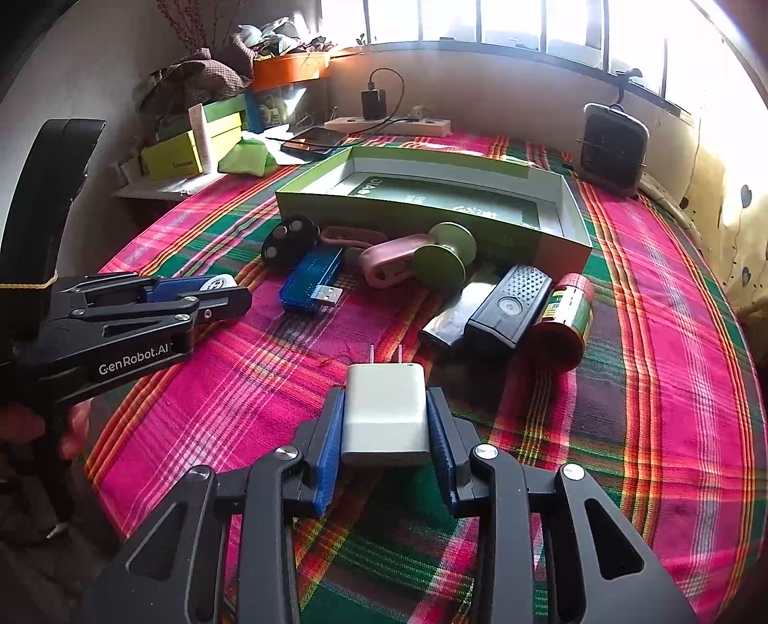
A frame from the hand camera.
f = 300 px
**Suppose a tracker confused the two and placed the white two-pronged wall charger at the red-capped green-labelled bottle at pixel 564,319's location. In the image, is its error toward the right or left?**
Right

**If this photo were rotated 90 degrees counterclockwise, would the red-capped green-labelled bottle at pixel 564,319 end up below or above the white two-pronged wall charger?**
Above

